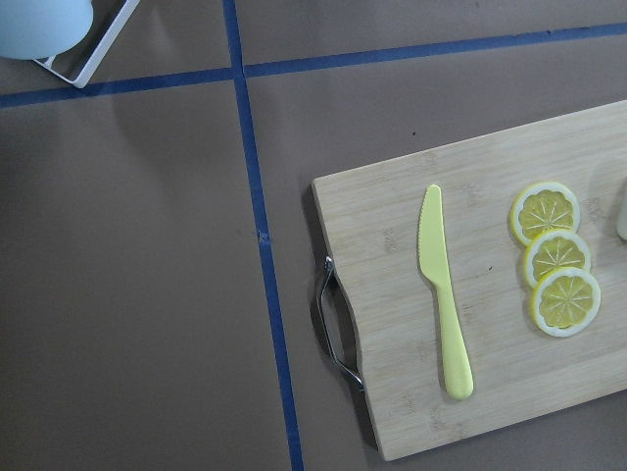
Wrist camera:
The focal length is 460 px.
1. how far away is the point at column 52, row 89 from the camera in this shot
(in inches) Round it. Answer in a sentence.
The point at column 52, row 89 appears at a camera distance of 14 in.
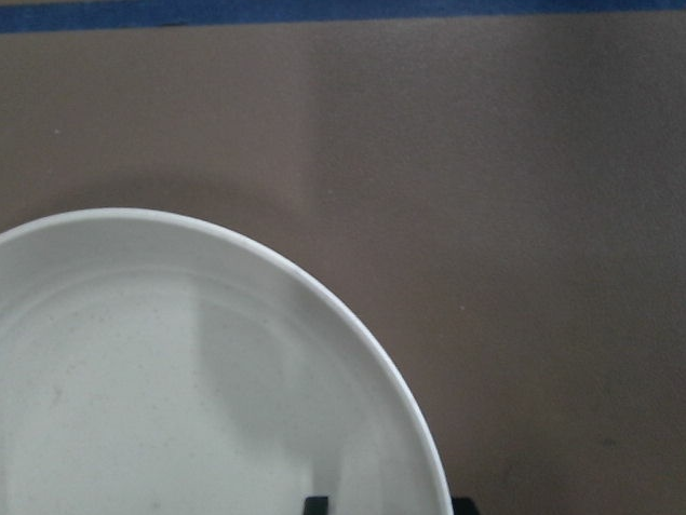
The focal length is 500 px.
2. how far away is the point at column 178, row 479 from the camera in this shot
(in inches) Round it. Answer in a sentence.
The point at column 178, row 479 appears at a camera distance of 7 in.
